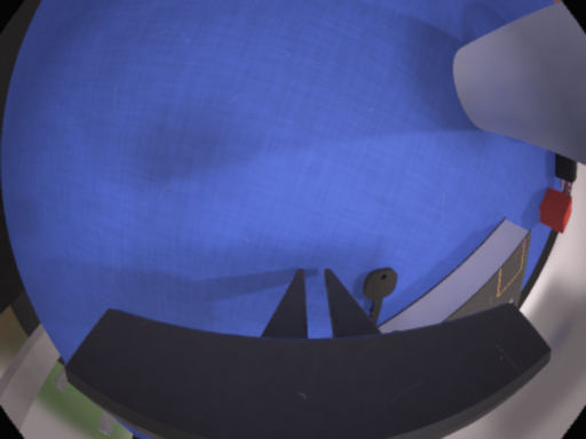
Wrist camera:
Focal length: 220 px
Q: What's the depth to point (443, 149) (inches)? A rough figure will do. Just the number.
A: 4
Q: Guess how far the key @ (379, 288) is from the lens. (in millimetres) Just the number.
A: 115
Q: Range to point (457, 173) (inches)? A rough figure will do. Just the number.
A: 4
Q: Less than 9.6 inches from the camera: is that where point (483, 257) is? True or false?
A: True
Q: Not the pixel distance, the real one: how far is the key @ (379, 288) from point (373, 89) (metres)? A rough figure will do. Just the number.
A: 0.11
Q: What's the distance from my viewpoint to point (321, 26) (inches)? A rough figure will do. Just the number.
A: 3
